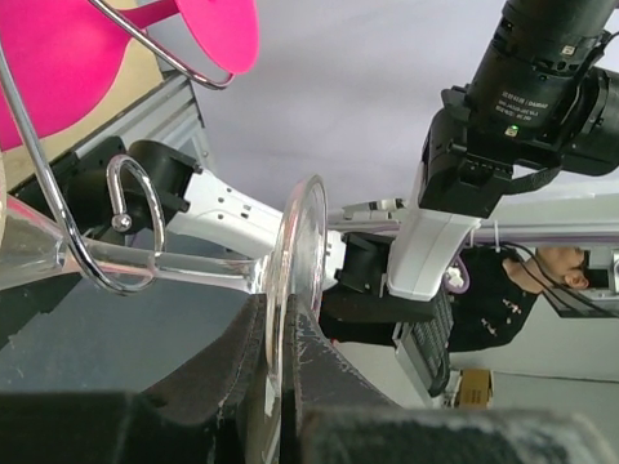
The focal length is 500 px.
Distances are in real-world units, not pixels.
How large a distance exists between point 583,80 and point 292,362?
1.017ft

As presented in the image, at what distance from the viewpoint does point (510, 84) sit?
0.309 metres

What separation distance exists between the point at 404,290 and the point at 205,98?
45.3 cm

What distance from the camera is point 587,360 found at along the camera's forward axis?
256.4 cm

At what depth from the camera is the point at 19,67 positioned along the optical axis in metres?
0.227

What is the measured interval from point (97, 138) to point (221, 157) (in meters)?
0.284

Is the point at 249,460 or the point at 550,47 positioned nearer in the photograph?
the point at 249,460

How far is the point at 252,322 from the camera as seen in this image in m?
0.115

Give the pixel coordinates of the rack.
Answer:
(30, 124)

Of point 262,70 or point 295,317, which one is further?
point 262,70

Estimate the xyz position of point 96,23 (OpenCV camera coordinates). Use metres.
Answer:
(-0.102, -0.099, 0.235)

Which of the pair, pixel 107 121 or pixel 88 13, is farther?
pixel 107 121

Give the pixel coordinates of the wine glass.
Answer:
[197, 272]

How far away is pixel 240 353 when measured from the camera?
9.5 centimetres

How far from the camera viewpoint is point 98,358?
606 mm

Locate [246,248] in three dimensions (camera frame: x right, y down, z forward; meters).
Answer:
(-0.068, 0.017, 0.551)

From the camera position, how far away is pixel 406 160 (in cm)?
79.8

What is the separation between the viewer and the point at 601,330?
95.63 inches

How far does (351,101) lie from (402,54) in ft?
0.337
